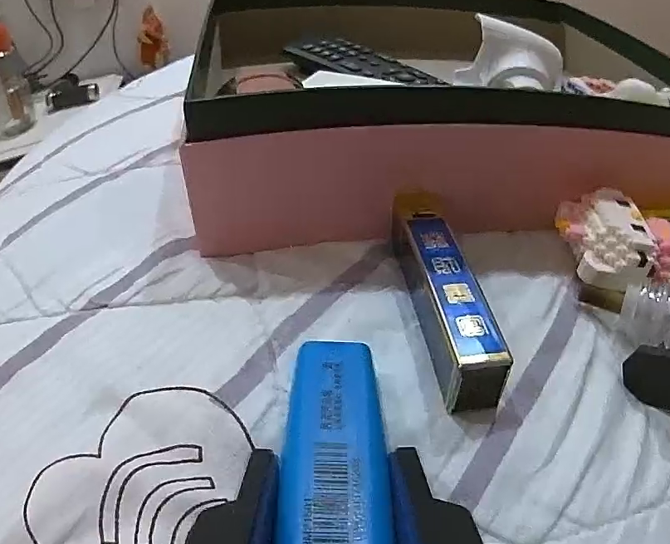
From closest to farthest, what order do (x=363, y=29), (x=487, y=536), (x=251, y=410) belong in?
(x=487, y=536)
(x=251, y=410)
(x=363, y=29)

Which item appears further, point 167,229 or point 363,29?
point 363,29

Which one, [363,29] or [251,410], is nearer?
[251,410]

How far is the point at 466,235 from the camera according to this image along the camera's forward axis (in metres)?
0.187

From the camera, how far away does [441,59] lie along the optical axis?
1.158ft

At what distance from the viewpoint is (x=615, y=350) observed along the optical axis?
0.473ft

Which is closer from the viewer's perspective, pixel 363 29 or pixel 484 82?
pixel 484 82

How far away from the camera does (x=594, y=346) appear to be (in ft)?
0.476

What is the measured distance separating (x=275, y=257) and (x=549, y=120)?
10.8 centimetres

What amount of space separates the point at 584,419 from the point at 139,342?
0.422 ft

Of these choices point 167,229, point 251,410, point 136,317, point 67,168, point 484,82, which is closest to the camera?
point 251,410

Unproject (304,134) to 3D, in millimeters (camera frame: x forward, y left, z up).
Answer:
(155, 9, 43)

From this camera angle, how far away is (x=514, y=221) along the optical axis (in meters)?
0.189

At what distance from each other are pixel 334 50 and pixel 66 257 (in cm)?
20.9

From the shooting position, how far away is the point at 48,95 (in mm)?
1023

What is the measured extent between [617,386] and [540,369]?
26 mm

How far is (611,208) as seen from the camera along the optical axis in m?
0.168

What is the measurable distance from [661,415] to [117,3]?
1330mm

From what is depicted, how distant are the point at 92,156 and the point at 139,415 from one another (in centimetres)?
16.7

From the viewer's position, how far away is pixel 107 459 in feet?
0.366

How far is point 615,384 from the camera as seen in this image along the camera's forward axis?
0.439 feet

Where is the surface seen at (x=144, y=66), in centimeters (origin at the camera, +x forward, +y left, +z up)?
(111.5, 45.3, 50.8)

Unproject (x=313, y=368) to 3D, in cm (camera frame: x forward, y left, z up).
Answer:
(12.6, 0.5, -2.4)
